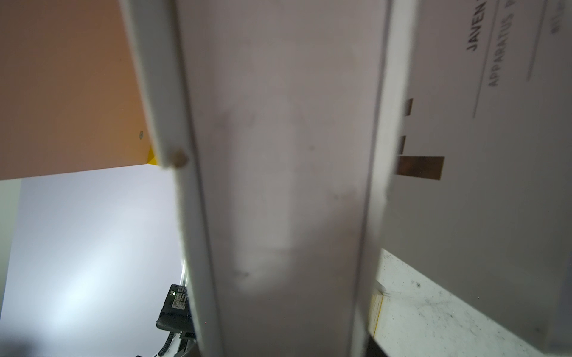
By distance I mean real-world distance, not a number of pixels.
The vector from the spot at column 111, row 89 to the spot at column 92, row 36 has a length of 4 centimeters.
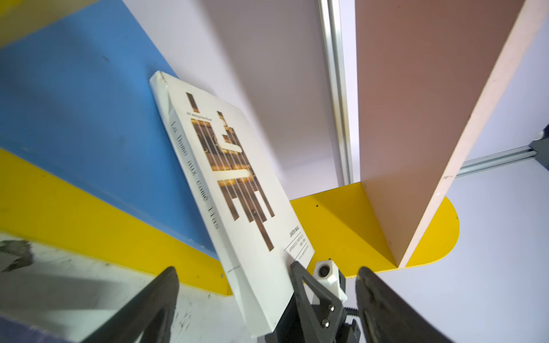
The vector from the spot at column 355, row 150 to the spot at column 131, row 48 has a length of 51 centimeters.
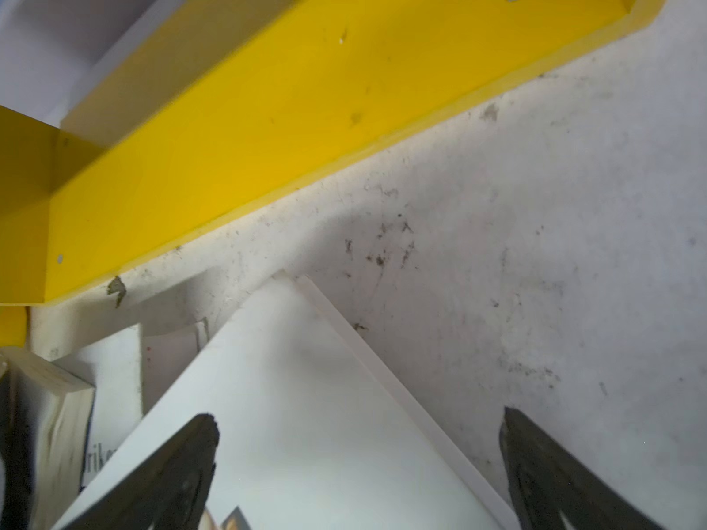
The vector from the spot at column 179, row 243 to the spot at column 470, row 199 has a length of 22 centimeters.
